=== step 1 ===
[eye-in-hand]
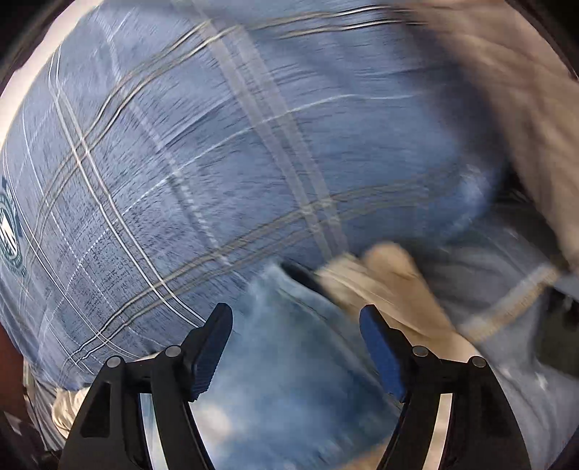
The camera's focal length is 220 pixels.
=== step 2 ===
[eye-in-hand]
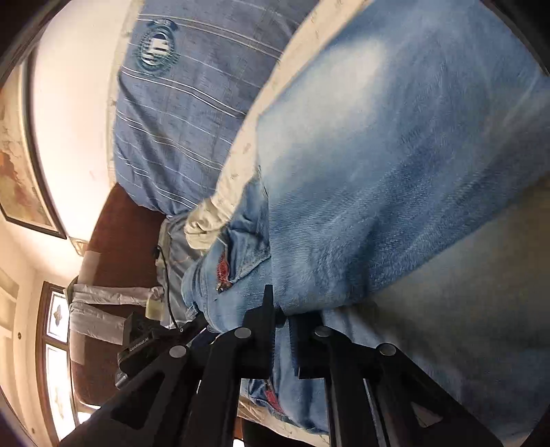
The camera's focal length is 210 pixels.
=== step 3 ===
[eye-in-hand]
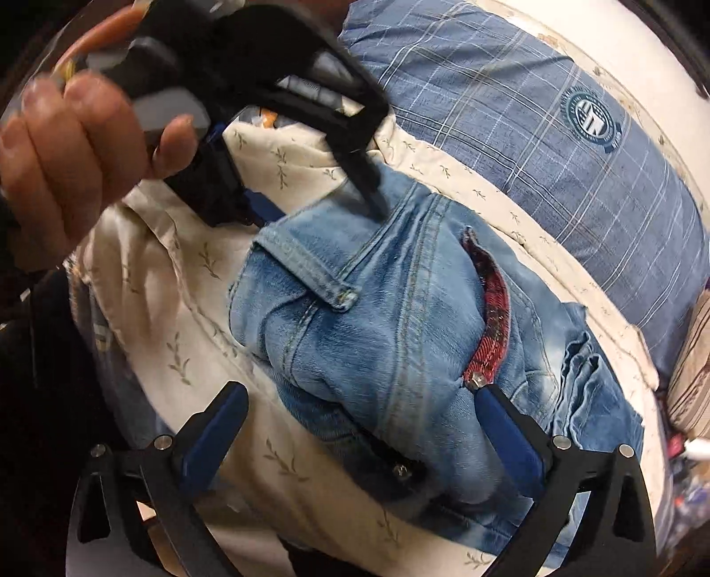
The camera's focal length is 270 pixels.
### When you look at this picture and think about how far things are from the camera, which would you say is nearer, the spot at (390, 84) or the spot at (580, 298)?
The spot at (580, 298)

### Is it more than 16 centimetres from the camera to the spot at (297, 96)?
Nope

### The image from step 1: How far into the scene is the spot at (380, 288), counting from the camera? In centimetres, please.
Around 14.8 centimetres

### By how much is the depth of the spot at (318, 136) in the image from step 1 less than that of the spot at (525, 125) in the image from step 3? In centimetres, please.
23.9 centimetres

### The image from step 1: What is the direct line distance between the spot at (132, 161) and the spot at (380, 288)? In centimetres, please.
Around 21.0 centimetres

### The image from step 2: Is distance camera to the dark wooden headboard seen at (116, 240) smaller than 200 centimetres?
Yep

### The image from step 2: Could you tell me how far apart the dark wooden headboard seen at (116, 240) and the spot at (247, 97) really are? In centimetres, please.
Around 68.8 centimetres

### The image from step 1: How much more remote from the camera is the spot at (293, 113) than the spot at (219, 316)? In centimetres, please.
Around 3.4 centimetres

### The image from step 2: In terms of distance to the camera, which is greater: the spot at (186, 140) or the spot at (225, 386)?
The spot at (186, 140)

